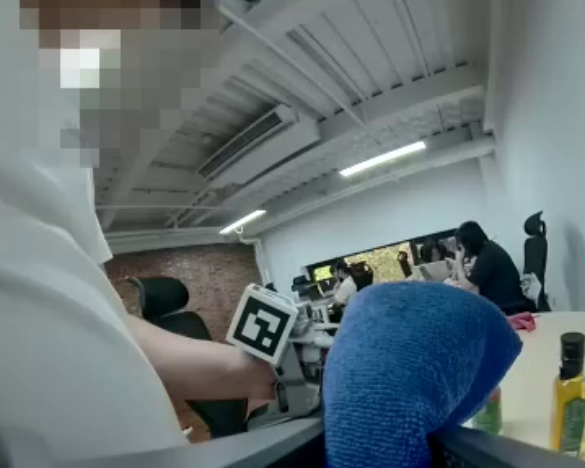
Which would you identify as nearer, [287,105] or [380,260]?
[287,105]

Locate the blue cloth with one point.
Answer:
(390,460)

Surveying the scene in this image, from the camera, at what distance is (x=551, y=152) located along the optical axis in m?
1.042

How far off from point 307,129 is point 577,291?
286.4 cm

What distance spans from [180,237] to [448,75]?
494.5 centimetres

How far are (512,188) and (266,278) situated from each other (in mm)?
4994

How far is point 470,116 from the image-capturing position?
2985 mm

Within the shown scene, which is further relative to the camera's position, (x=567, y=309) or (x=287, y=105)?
(x=287, y=105)

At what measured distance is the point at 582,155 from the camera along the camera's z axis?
2.288 ft

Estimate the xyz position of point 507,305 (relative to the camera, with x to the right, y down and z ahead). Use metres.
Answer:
(1.301, 0.383, 1.083)

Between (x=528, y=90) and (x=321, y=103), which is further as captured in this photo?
(x=321, y=103)

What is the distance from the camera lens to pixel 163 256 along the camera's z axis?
478.9cm

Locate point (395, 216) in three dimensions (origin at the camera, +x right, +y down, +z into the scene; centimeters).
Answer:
(170.4, -36.3, 401.3)

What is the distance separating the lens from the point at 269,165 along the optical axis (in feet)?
11.139

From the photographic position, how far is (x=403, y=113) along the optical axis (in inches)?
101.94

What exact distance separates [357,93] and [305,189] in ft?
7.776

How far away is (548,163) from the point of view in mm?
1127

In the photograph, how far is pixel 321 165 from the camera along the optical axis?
4.306 meters
